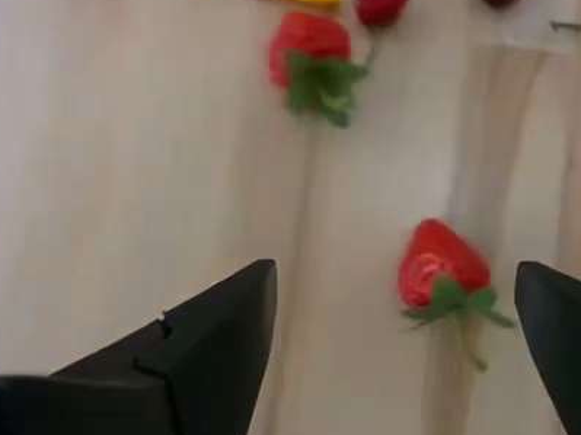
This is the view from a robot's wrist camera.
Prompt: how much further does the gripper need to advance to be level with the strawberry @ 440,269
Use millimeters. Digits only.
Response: 41

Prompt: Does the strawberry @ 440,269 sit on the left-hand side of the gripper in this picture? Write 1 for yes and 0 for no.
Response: 0

